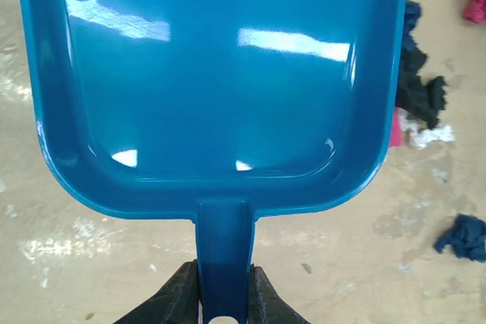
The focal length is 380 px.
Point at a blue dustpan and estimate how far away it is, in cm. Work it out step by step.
Location: (213, 97)
Opposite edges: (53, 173), (375, 173)
Span in the image = 375 − 53 = 322 px
True span ≈ 10.7 cm
Depth = focal length × true span ÷ span in the image = 380 × 10.7 ÷ 322 = 12.6 cm
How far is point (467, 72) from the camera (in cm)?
36.3
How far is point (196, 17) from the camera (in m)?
0.128
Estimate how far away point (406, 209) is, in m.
0.382
